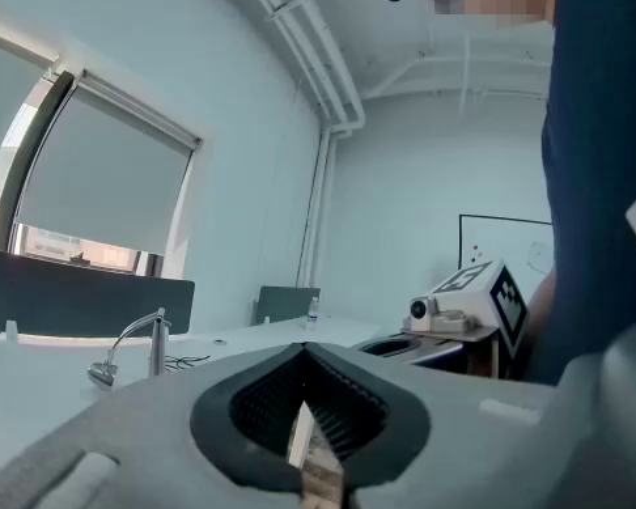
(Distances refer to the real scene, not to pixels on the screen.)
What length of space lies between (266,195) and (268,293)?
2.148 feet

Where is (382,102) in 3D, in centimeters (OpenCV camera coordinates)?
(80.5, -183.3, 198.1)

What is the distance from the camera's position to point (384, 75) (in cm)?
171.1

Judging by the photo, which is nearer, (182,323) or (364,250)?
(182,323)

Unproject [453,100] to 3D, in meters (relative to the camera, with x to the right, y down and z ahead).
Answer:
(1.598, -1.774, 1.682)

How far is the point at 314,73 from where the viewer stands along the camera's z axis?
4.465 feet

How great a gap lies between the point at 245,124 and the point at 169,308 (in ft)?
3.629

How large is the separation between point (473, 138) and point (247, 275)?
8.093 ft

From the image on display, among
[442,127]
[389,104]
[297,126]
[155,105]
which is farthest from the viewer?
[389,104]

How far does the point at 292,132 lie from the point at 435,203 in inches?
55.45

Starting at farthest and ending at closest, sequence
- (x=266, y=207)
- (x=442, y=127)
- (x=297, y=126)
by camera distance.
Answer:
(x=442, y=127)
(x=297, y=126)
(x=266, y=207)

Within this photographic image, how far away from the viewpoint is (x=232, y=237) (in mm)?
1055

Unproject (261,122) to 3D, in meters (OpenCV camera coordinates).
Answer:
(-0.382, -0.902, 1.157)

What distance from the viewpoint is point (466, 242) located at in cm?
126.5

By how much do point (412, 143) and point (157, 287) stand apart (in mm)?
2364

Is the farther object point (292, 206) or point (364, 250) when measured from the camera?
point (364, 250)

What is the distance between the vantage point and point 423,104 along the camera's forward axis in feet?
5.924

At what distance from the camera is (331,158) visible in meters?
1.985

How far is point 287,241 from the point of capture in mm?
1545

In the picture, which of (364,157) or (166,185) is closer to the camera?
(166,185)

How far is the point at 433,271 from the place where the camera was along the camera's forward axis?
1572 mm

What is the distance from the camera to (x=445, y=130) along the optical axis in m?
1.682

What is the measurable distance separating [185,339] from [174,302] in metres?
0.177
